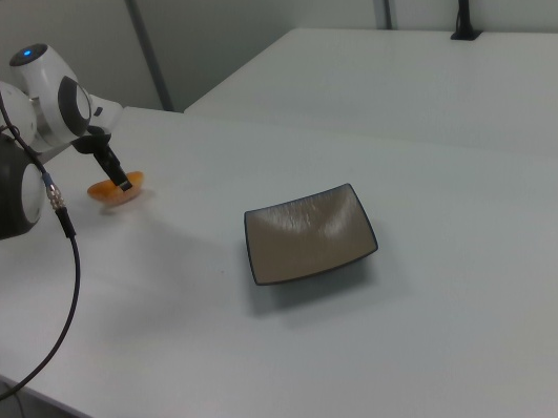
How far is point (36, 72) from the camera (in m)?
1.07
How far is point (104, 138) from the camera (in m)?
1.24
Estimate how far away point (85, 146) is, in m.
1.23
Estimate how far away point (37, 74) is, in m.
1.07
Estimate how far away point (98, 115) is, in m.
1.18
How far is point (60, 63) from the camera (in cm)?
111.1
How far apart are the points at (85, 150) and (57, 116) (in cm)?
19.8
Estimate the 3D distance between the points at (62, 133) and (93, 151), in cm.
18.0
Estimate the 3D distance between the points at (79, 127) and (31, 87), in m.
0.10
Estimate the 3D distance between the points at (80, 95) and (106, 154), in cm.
18.9
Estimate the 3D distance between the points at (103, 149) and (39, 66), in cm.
22.9
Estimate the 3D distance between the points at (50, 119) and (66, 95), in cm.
5.0
